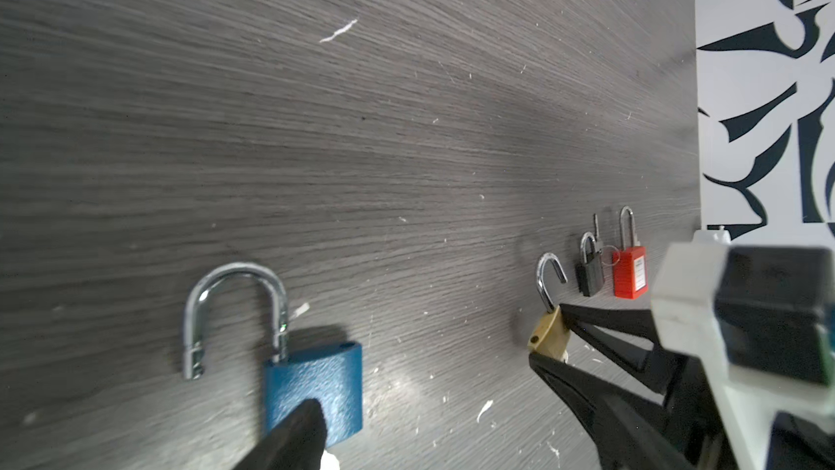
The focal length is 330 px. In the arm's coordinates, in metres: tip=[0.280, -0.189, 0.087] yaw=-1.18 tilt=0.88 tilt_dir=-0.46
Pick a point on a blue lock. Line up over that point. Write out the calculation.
Blue lock: at (312, 387)
Spot straight below the gripper: (354, 368)
Gap right in the picture ~ -0.016 m
Gap up in the picture ~ -0.003 m
Picture right, in the arm's axes = (cos(yaw), sin(yaw)) = (cos(-1.18), sin(-1.18)) = (0.381, -0.925)
Picture up, in the arm's axes = (-sin(yaw), cos(yaw)) = (0.925, 0.381)
Move = gap right * picture right + gap up * picture up = -0.016 * (0.381, -0.925) + (-0.003) * (0.925, 0.381) = (-0.009, 0.014) m
Target = tip + move = (0.280, -0.189) + (-0.009, 0.014) = (0.271, -0.175) m
Length of the move = sqrt((-0.009)**2 + 0.014**2) = 0.017 m
Lined up already (within 0.02 m)? 0.017 < 0.02, so yes
